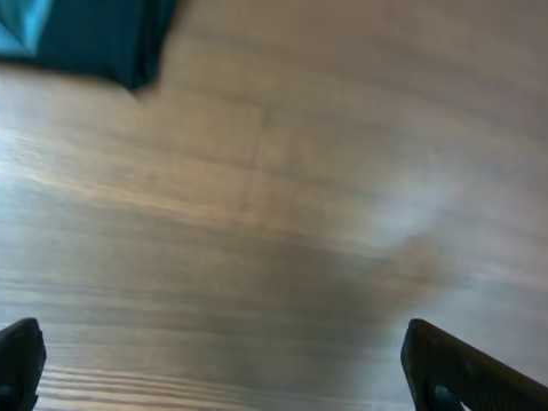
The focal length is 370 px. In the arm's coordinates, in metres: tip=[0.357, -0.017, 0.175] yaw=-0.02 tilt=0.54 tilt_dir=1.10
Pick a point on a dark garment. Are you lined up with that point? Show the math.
Dark garment: pixel (89, 37)
Going straight down, the gripper lands at: (158, 256)
Error right in the picture ~ -0.050 m
Error up in the picture ~ 0.146 m
Picture right, in the arm's axes = (cos(yaw), sin(yaw)) = (cos(-0.02), sin(-0.02)) = (1.000, -0.020)
Picture up, in the arm's axes = (-sin(yaw), cos(yaw)) = (0.020, 1.000)
Move = error right * picture right + error up * picture up = -0.050 * (1.000, -0.020) + 0.146 * (0.020, 1.000) = (-0.047, 0.147) m
Target = tip + move = (0.357, -0.017) + (-0.047, 0.147) = (0.310, 0.130) m
Length of the move = sqrt((-0.047)**2 + 0.147**2) = 0.154 m
Lined up (within 0.02 m)? 0.154 >= 0.02, so no
